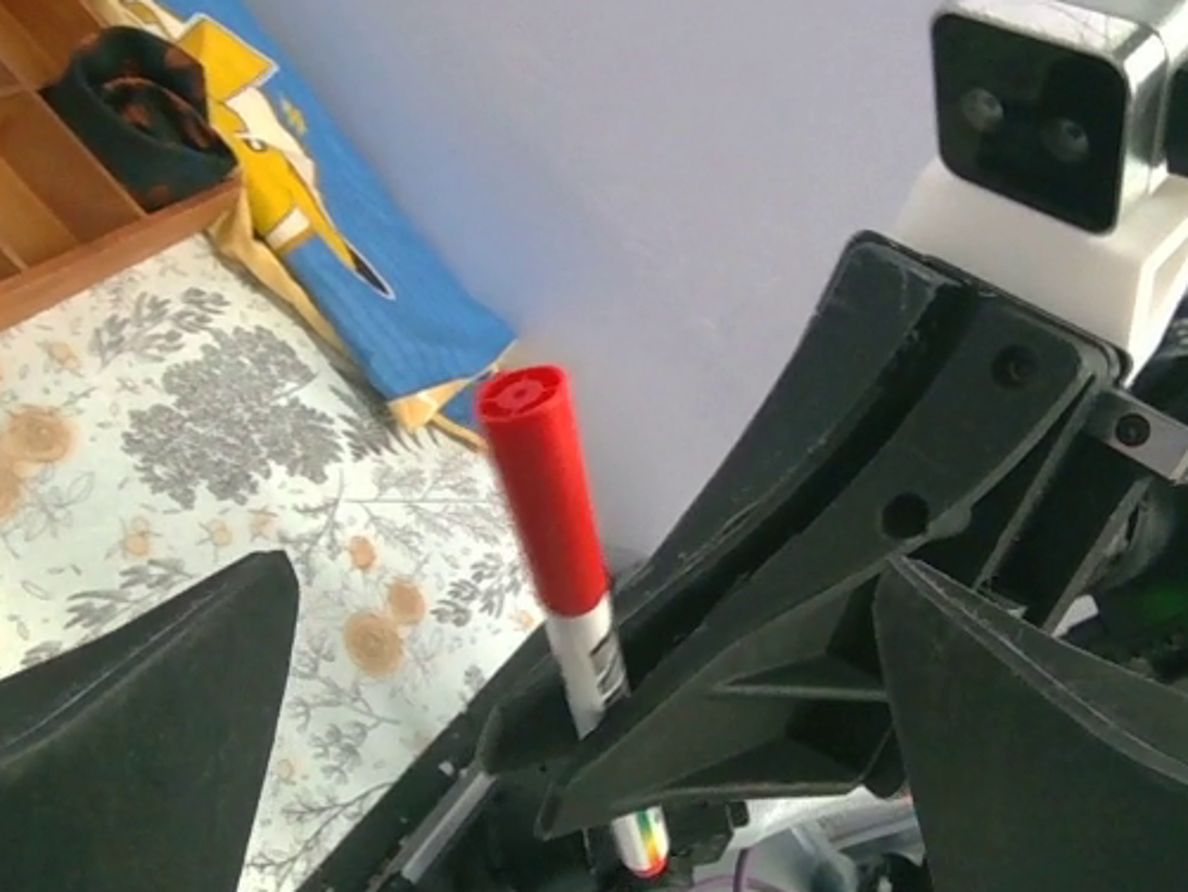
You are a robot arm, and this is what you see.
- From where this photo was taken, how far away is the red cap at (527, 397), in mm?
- approx. 124 millimeters
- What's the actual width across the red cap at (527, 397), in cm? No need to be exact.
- approx. 1 centimeter
